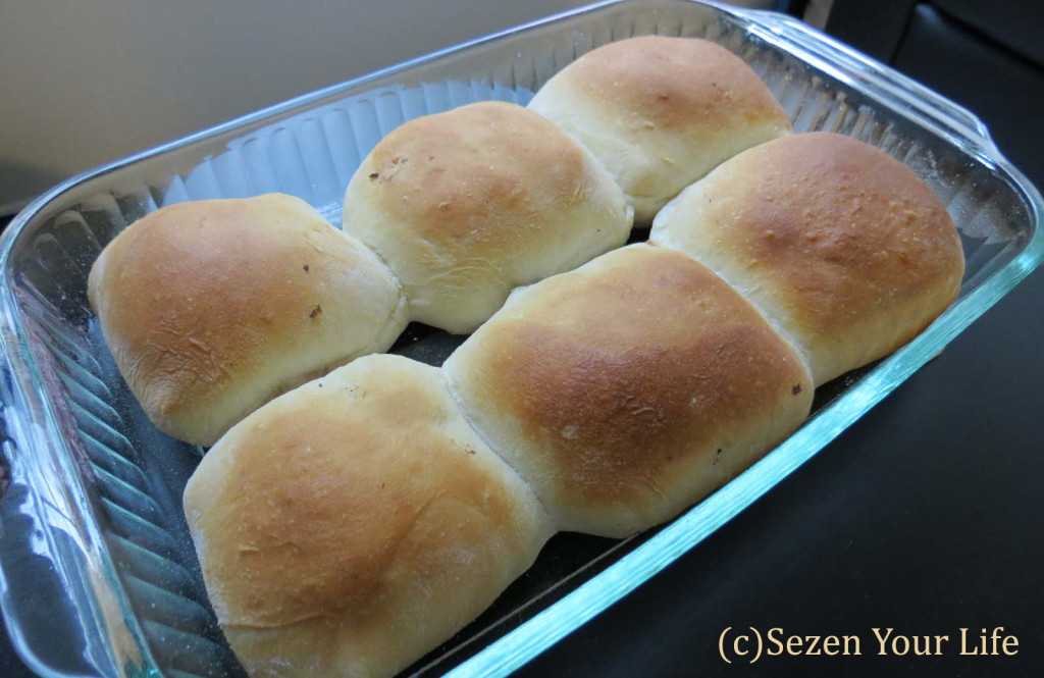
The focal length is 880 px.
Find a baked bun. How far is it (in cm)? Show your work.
Location: (629, 388)
Edges: (458, 395), (808, 379)
Apparent size = √((808 − 458)² + (395 − 379)²) = 350 px
Physical size ≈ 9.3 cm
Distance from the camera = focal length × physical size ÷ apparent size = 880 × 9.3 ÷ 350 = 23.4 cm
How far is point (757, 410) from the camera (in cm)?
23.7
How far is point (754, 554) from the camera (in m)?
0.251
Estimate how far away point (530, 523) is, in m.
0.225
